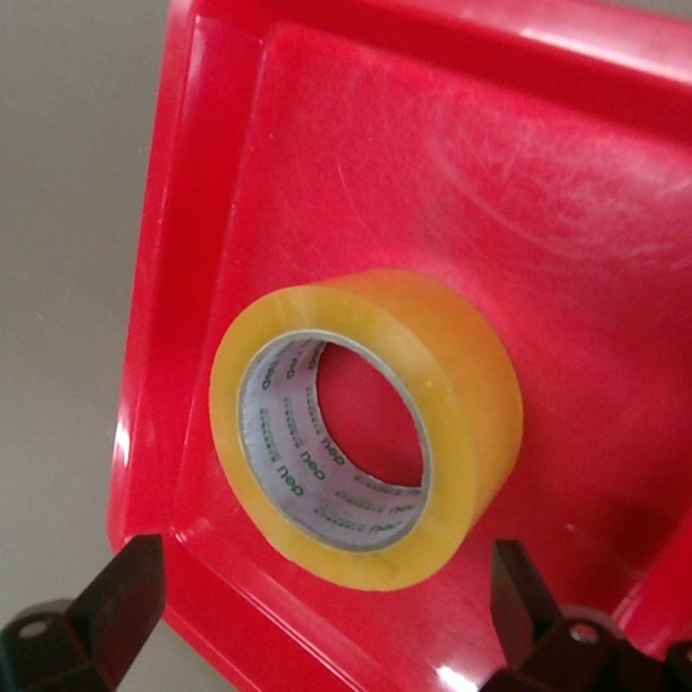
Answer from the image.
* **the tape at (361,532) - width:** 119 mm
